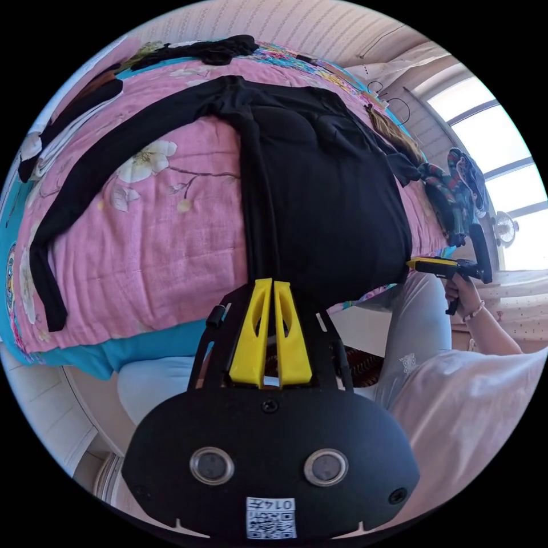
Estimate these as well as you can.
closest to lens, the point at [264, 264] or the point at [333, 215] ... the point at [264, 264]
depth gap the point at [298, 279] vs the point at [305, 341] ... 13.3 cm
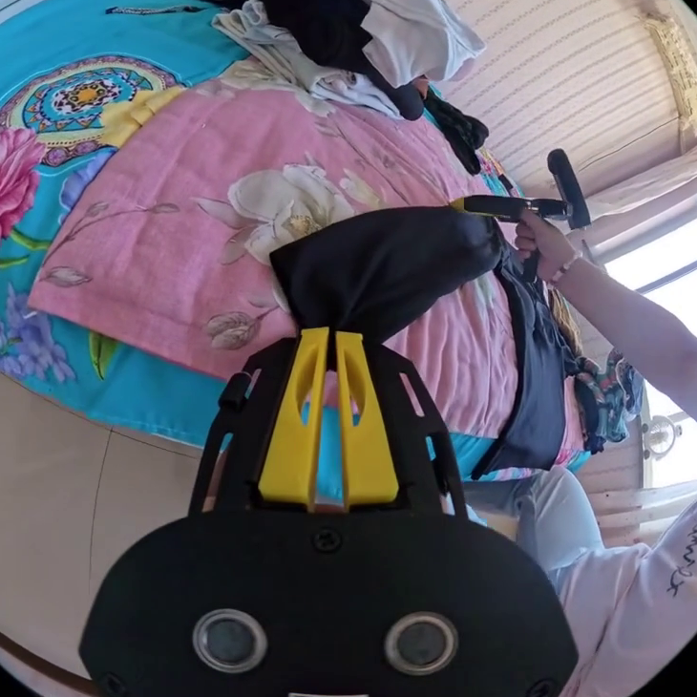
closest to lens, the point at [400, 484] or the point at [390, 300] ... the point at [400, 484]
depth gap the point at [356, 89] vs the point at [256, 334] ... 13.2 cm
